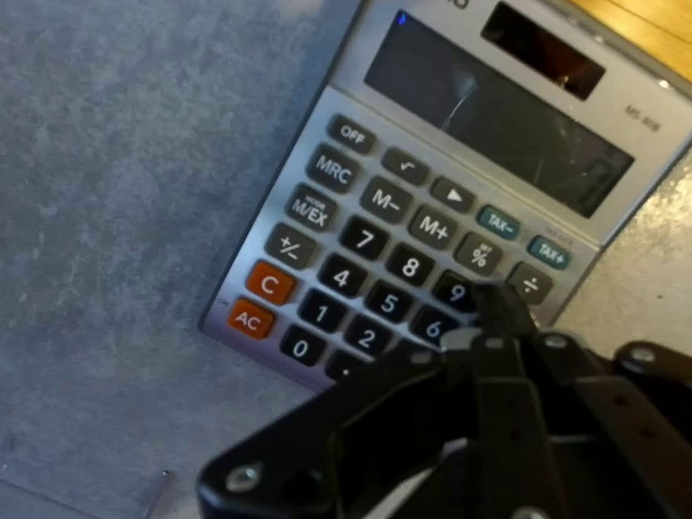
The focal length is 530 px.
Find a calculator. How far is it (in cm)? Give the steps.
Location: (406, 169)
Endpoints: (301, 124), (588, 272)
Apparent span = sqrt((588 - 301)^2 + (272 - 124)^2) = 323 px
True span ≈ 10.3 cm
Depth = focal length * true span / apparent span = 530 * 10.3 / 323 = 16.9 cm
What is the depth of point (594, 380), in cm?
10.4
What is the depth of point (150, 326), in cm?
18.9
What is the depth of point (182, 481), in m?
0.201
